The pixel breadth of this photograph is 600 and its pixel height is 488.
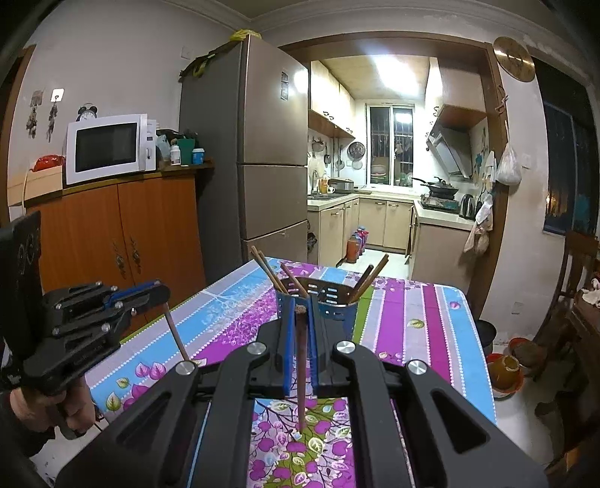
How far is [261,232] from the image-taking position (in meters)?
1.115

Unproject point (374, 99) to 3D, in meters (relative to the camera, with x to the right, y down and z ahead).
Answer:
(1.155, -2.330, 2.934)

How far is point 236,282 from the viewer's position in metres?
0.708

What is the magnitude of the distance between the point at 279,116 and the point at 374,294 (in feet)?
3.182

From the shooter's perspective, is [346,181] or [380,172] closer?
[346,181]

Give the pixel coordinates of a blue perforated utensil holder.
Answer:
(337,304)

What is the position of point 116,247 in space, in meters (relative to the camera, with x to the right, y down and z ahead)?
(-0.721, -0.005, 0.686)

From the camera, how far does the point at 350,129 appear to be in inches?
112.69

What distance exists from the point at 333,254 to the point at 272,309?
1.851 metres

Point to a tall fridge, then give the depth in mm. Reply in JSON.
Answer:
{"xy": [259, 150], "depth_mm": 993}

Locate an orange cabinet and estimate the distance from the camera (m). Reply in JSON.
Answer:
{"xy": [112, 232], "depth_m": 0.662}

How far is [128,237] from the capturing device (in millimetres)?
732

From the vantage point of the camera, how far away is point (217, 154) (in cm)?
100.6

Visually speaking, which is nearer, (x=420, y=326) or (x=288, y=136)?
(x=420, y=326)

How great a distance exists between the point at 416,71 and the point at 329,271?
2.526 m

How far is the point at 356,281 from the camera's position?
2.335ft

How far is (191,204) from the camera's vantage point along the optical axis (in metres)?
1.005

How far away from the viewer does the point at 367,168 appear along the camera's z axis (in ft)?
11.071

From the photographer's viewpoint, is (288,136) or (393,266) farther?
(393,266)

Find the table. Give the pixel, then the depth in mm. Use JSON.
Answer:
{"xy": [419, 323], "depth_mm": 486}

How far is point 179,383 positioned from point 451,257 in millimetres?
1825
